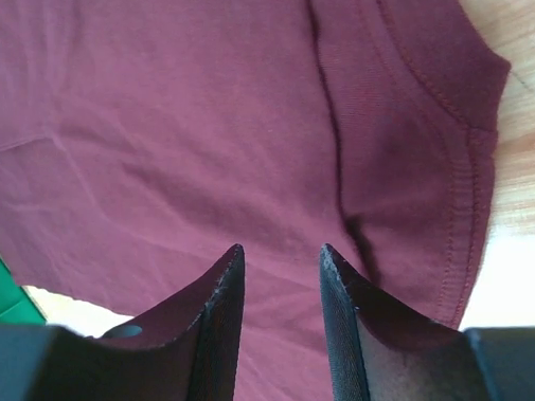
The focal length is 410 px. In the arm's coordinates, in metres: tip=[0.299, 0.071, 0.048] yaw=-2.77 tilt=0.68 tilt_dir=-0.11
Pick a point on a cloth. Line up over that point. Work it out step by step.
Cloth: pixel (164, 105)
Going straight down, the gripper lands at: (328, 213)
Gap right in the picture ≈ -0.093 m
Gap up in the picture ≈ 0.028 m
Picture right, in the arm's axes = (cos(yaw), sin(yaw)) = (cos(-2.77), sin(-2.77)) = (-0.932, -0.363)
Picture up, in the arm's axes = (-sin(yaw), cos(yaw)) = (0.363, -0.932)
Move = gap right × picture right + gap up × picture up = -0.093 × (-0.932, -0.363) + 0.028 × (0.363, -0.932) = (0.097, 0.008) m
Target = tip + move = (0.299, 0.071) + (0.097, 0.008) = (0.396, 0.079) m
Length of the move = √(0.097² + 0.008²) = 0.097 m
Lined up already (within 0.02 m)? 0.097 ≥ 0.02, so no
